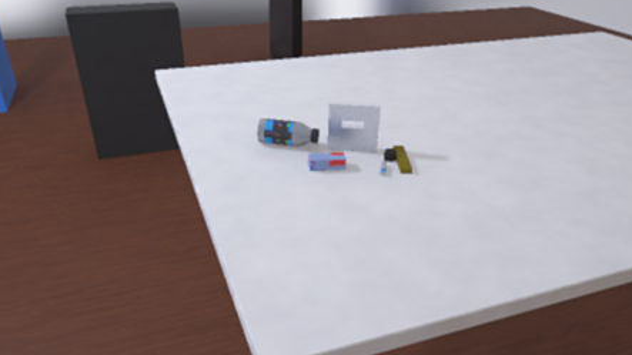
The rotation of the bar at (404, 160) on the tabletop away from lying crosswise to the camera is 89°.
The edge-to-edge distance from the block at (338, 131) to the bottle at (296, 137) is 19 mm.
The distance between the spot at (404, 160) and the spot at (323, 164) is 162 mm.
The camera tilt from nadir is 61°.
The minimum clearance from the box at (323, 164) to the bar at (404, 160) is 104 mm.
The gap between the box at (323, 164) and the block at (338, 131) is 57 mm.
